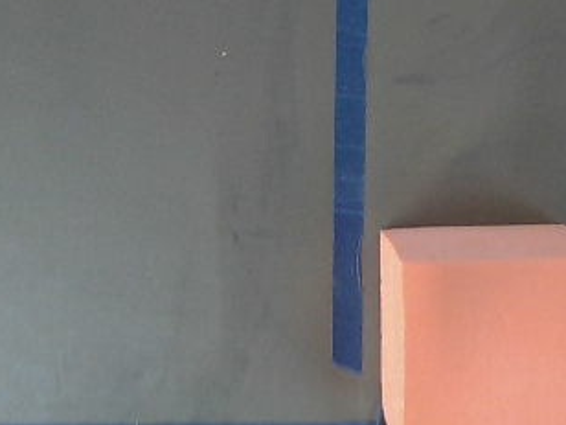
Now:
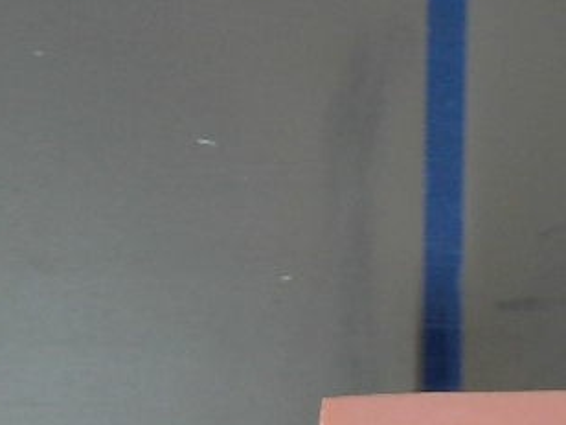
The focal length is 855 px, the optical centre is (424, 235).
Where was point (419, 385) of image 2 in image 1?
[333, 143]
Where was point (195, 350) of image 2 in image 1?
[151, 112]
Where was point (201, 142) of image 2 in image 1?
out of view
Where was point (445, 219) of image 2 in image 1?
[354, 8]
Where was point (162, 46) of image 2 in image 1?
out of view
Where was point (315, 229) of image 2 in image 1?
[248, 13]
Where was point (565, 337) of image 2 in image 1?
[449, 106]
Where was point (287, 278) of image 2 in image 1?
[226, 54]
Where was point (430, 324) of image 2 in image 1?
[342, 94]
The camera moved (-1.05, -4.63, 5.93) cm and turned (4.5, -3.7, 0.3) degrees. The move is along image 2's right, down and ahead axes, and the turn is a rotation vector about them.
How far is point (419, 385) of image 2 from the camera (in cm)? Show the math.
Match in image 1: (333, 143)
Lens distortion: small
Corrected for the turn = (333, 143) rotated by (-4.5, 3.7, -0.3) degrees = (389, 211)
Disparity in y = 211 - 385 = -174 px
Pixels from centre = 211 - 235 = -24 px
Depth = (focal length * move down - pixels from centre * move ahead) / disparity = (855 * (-4.63) - (-24) * 5.93) / (-174) = (-3958.65 - (-142.32)) / (-174) = -3816.33 / (-174) = 21.9 cm
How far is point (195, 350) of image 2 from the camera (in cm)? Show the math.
Match in image 1: (151, 112)
Lens distortion: small
Corrected for the turn = (151, 112) rotated by (-4.5, 3.7, -0.3) degrees = (212, 183)
Disparity in y = 183 - 350 = -167 px
Pixels from centre = 183 - 235 = -52 px
Depth = (focal length * move down - pixels from centre * move ahead) / disparity = (855 * (-4.63) - (-52) * 5.93) / (-167) = (-3958.65 - (-308.36)) / (-167) = -3650.29 / (-167) = 21.9 cm
